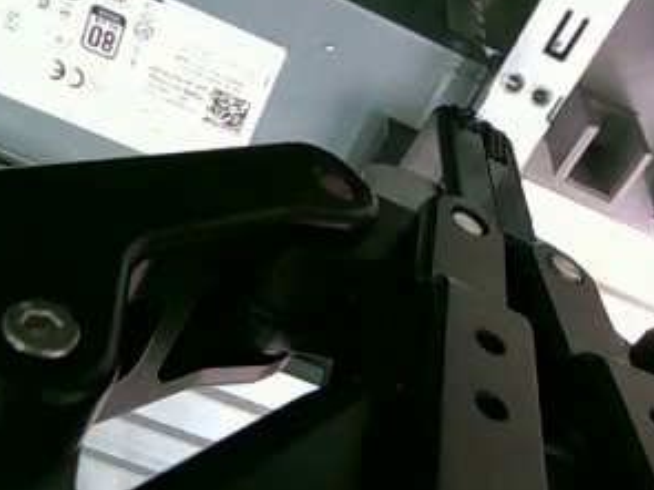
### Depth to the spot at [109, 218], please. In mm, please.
93 mm.

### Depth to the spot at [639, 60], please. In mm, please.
361 mm.

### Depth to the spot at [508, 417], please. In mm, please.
83 mm.

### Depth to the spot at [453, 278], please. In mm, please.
108 mm.

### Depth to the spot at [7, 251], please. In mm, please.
84 mm.

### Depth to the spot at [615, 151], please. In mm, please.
359 mm.

